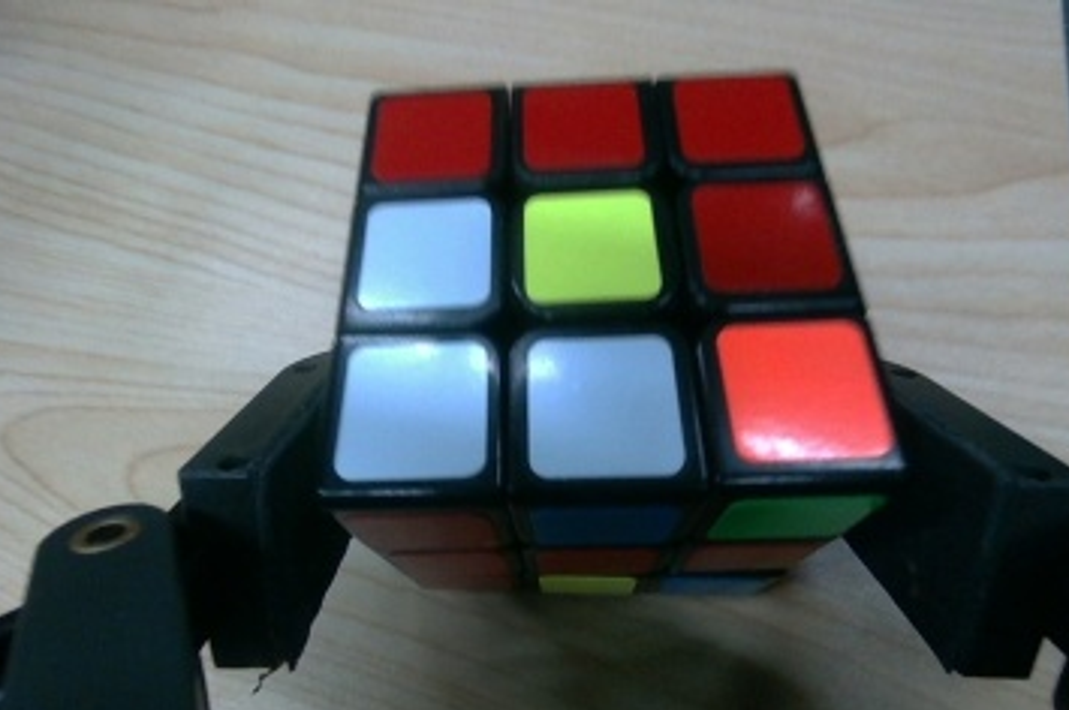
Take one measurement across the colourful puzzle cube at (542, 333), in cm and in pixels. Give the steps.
True span ~ 5.3 cm
Edges: (338, 333), (868, 333)
Apparent span = 868 - 338 = 530 px
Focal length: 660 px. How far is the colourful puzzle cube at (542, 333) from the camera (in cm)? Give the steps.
Depth = focal length * true span / apparent span = 660 * 5.3 / 530 = 6.6 cm
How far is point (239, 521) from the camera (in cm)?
6.3
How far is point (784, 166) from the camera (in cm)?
7.2
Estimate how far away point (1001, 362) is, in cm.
12.4
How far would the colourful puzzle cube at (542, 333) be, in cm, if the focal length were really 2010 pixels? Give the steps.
Depth = focal length * true span / apparent span = 2010 * 5.3 / 530 = 20.1 cm
